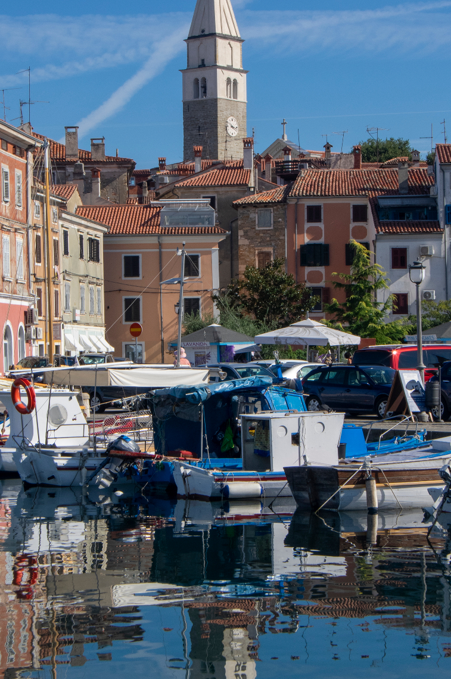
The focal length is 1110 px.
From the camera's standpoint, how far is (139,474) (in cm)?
2506

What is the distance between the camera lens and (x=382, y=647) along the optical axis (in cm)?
1151

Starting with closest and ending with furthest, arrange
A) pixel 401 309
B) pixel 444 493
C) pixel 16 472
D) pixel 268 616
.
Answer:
pixel 268 616 < pixel 444 493 < pixel 16 472 < pixel 401 309

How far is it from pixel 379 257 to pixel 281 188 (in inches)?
364

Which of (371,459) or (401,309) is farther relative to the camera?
(401,309)

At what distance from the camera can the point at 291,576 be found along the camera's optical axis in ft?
51.9

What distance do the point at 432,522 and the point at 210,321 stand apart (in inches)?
1528

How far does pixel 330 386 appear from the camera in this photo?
31.7 m

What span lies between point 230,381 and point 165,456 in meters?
2.34

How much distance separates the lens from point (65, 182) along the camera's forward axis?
7349 cm

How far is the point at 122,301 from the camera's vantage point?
6414 centimetres

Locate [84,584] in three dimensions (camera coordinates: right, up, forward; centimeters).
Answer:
(-198, -345, 1547)

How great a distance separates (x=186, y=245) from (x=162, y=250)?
1.63 metres

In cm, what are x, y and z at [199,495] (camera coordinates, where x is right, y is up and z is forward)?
(-55, -326, 2303)

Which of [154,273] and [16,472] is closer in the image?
[16,472]

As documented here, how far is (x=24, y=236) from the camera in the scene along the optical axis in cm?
5094

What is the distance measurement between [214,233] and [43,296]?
11938 millimetres

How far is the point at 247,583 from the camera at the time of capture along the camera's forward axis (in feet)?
50.4

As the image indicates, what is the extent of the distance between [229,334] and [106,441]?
18.6m

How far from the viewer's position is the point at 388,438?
90.1ft

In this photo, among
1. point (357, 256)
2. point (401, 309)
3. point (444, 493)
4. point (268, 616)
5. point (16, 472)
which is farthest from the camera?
point (401, 309)

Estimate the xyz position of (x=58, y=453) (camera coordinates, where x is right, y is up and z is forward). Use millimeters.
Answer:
(-4124, -2827, 27215)

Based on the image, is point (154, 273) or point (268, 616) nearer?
point (268, 616)
